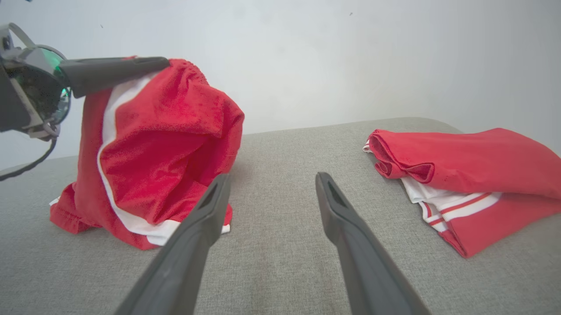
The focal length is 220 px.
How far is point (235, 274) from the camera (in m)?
0.173
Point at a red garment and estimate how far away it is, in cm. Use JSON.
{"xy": [162, 121], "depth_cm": 17.1}
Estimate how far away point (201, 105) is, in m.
0.191
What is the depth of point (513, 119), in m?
0.541
